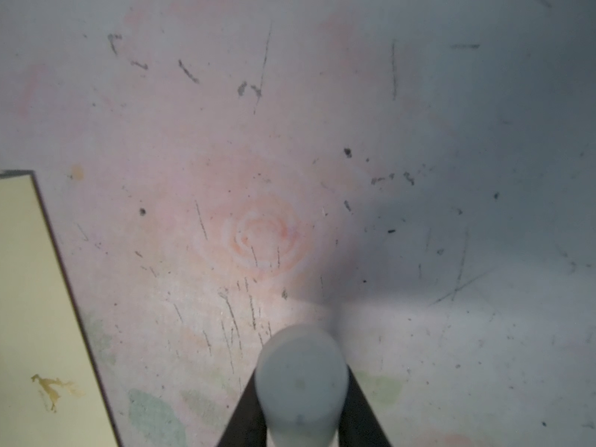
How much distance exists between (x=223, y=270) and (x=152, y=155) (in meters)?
0.057

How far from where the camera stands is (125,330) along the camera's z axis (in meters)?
0.133

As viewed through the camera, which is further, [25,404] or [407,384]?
[25,404]

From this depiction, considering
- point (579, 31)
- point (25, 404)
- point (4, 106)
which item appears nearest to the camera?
point (579, 31)

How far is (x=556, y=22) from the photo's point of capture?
8.8 cm

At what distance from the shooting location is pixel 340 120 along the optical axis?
0.101m

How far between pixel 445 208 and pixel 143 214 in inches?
5.24

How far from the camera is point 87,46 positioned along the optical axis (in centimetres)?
10.4

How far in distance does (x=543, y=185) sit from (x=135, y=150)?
0.167m

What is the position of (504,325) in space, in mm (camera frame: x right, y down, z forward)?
(94, 44, 113)

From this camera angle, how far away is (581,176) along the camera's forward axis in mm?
97

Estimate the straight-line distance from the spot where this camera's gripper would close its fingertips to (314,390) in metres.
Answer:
0.030

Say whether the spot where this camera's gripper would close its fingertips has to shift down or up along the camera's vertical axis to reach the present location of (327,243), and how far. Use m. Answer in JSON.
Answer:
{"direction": "up", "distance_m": 0.046}

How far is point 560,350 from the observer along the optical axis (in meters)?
0.113

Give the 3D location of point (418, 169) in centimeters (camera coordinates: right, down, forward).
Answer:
(4.8, -2.0, 10.2)

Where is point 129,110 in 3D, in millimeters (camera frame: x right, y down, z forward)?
(-70, -44, 107)

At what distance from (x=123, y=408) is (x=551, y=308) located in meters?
0.229

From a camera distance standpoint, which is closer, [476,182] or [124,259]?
[476,182]

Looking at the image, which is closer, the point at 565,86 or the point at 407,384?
the point at 565,86

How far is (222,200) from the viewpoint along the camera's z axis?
0.112 m

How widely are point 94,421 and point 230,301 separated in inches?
4.73

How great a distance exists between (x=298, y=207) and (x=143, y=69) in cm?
8.1

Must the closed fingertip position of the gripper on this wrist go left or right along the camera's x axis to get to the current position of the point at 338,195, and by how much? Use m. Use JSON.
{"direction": "right", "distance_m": 0.018}

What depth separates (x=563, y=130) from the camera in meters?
0.094

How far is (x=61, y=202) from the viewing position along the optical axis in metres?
0.120

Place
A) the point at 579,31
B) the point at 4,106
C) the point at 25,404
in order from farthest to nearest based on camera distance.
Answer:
the point at 25,404 → the point at 4,106 → the point at 579,31

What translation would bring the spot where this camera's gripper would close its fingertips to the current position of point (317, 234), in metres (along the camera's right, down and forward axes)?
(0.009, -0.049, 0.019)
